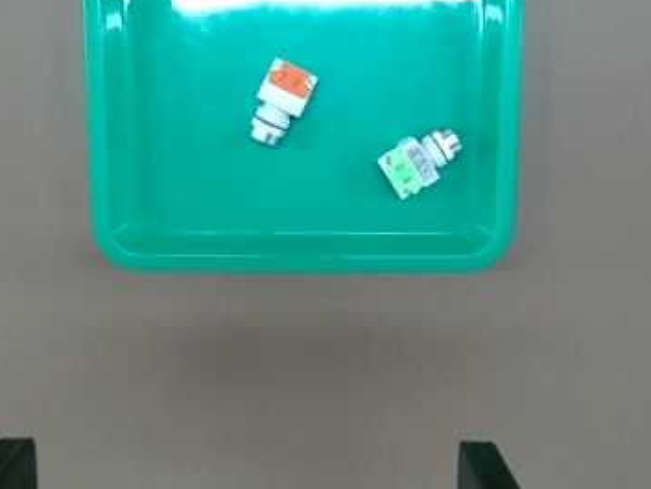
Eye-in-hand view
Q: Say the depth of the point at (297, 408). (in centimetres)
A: 62 centimetres
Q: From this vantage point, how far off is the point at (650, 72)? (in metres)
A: 0.57 metres
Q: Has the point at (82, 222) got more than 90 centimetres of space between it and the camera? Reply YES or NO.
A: NO
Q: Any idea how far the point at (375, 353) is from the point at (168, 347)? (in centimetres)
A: 17 centimetres
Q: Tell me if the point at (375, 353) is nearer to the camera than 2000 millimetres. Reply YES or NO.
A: YES
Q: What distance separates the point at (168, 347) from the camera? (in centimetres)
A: 61 centimetres
